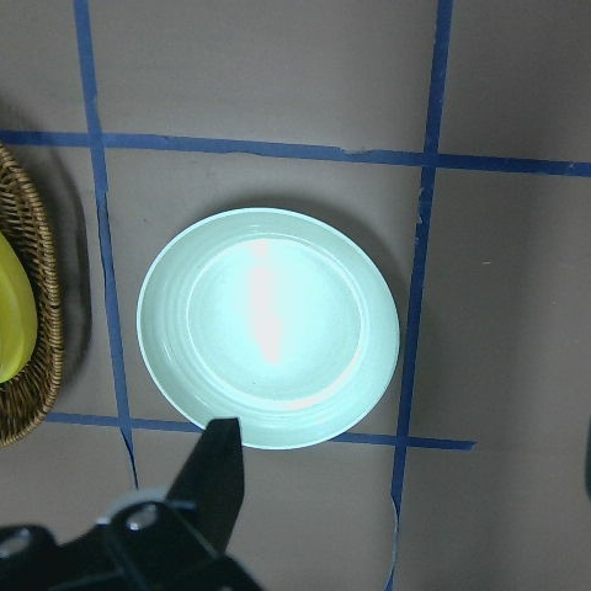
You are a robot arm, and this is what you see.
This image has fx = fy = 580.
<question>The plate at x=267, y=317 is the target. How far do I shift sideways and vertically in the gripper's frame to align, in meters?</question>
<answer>left: 0.098 meters / down: 0.038 meters</answer>
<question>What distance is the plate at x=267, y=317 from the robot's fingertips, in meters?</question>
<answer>0.301 meters</answer>
